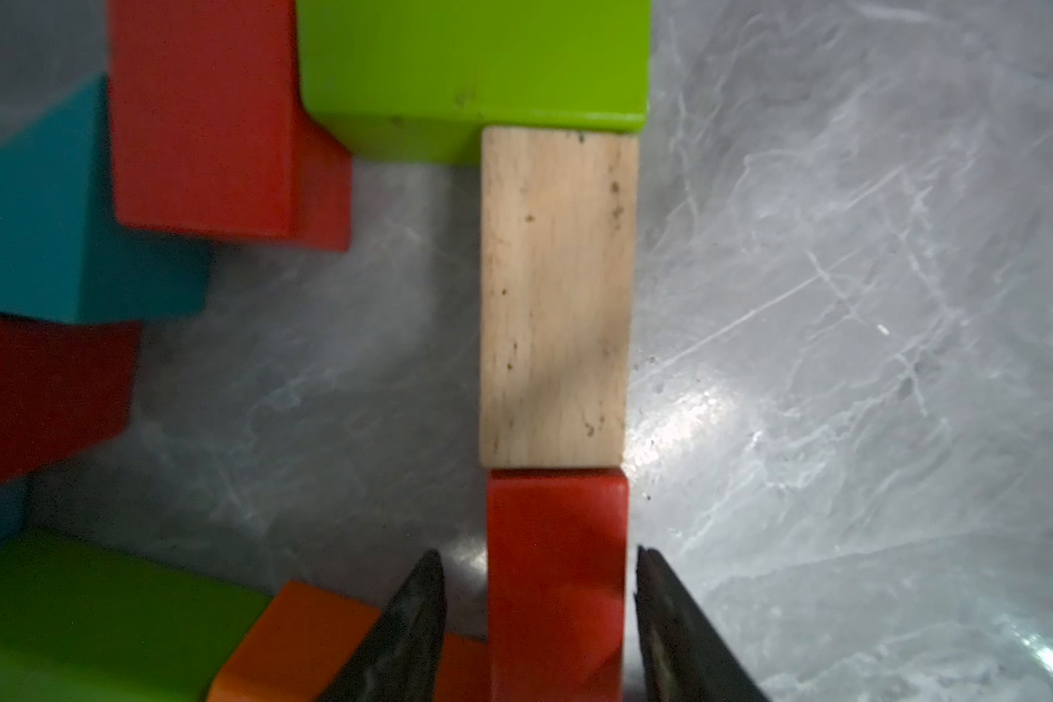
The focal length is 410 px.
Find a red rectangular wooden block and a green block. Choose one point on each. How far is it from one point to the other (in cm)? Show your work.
Red rectangular wooden block: pixel (555, 573), depth: about 8.2 cm
Green block: pixel (477, 50), depth: about 7.1 cm
Offset in the image plane: about 9.2 cm
Depth offset = 8.2 - 7.1 = 1.1 cm
Straight-line distance = sqrt(offset in the image plane^2 + depth offset^2) = sqrt(9.2^2 + 1.1^2) = 9.3 cm
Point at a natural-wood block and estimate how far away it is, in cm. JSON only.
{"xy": [555, 295], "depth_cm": 7.7}
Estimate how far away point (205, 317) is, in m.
0.099
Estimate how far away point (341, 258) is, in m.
0.100
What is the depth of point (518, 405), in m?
0.079
